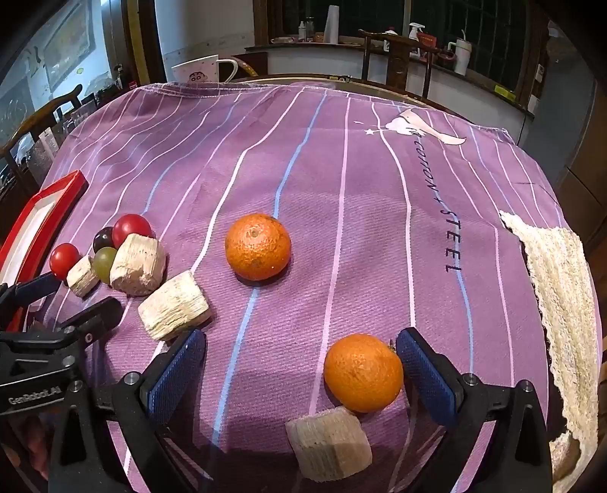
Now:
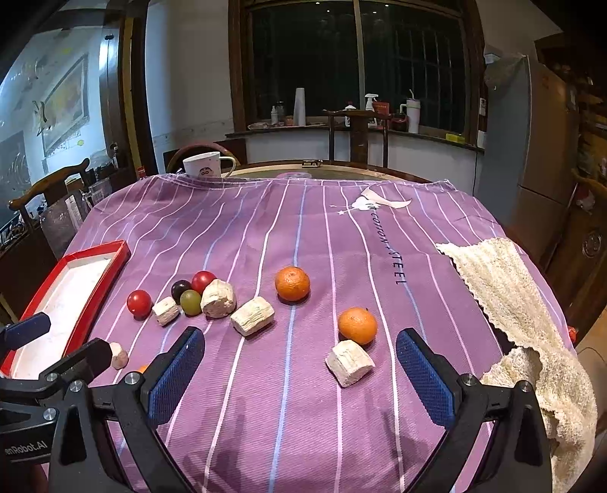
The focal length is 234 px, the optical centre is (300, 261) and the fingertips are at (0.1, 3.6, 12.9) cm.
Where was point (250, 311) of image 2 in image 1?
[164, 305]
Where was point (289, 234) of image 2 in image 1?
[283, 153]
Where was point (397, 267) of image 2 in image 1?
[451, 239]
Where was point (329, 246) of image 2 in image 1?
[342, 181]
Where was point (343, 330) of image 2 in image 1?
[334, 387]
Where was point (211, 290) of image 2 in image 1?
[120, 258]
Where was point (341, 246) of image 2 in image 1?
[364, 184]
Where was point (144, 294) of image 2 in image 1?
[71, 250]
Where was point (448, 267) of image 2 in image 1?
[517, 258]
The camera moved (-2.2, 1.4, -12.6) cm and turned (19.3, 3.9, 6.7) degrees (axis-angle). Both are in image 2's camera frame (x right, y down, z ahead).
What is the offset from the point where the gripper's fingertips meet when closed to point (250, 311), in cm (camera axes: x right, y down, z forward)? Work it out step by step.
Same point in image 1: (164, 305)
Lens distortion: too large to triangulate
Estimated depth ≈ 20.6 cm
Right of the camera ≈ -4.5 cm
Down from the camera ≈ 4.6 cm
Offset = (right, down, depth) - fingertips = (-4.5, 4.6, 20.6) - (0.1, 3.6, 12.9) = (-4.6, 1.0, 7.7) cm
Between the fingers? no
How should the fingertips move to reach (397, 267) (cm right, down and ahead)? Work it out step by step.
Same point in image 1: (451, 239)
Lens distortion: too large to triangulate
Estimated depth ≈ 27.2 cm
Right of the camera ≈ 12.1 cm
Down from the camera ≈ 0.7 cm
Offset = (right, down, depth) - fingertips = (12.1, 0.7, 27.2) - (0.1, 3.6, 12.9) = (12.0, -2.9, 14.3) cm
Between the fingers? no
